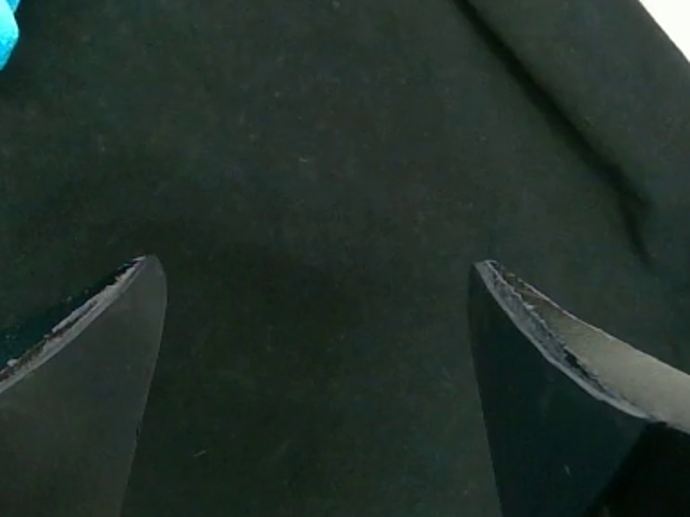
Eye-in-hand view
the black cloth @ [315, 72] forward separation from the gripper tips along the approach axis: 0.08m
